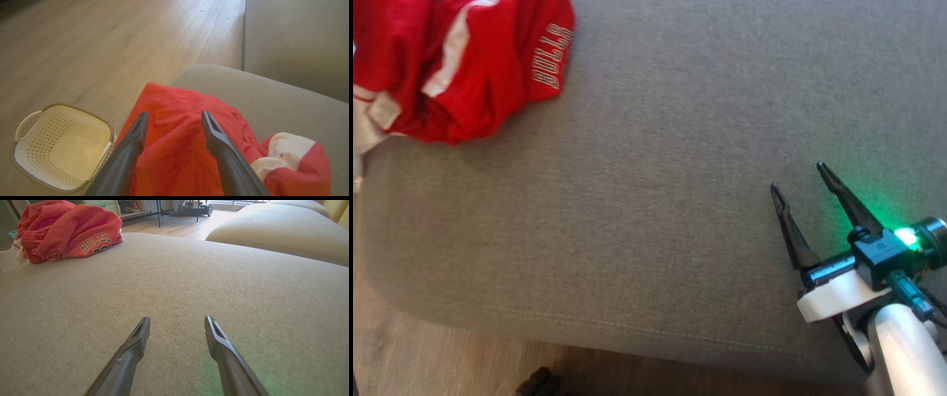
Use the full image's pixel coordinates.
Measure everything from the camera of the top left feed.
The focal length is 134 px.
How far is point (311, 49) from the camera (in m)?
0.400
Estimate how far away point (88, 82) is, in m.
0.773
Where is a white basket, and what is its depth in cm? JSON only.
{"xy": [62, 146], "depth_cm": 52.8}
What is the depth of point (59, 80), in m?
0.772
